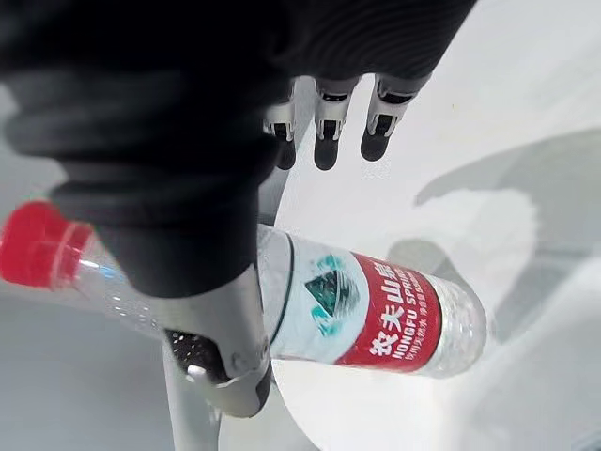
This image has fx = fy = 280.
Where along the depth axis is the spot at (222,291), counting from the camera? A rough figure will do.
64 millimetres
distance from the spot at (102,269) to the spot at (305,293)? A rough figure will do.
74 millimetres
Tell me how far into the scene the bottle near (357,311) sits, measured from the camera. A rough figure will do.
123 millimetres
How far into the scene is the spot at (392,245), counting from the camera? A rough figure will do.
218 millimetres
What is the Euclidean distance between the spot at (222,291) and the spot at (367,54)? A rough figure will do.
58 millimetres
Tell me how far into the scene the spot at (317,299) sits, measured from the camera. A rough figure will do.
117 millimetres
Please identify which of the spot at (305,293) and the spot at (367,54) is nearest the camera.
the spot at (367,54)
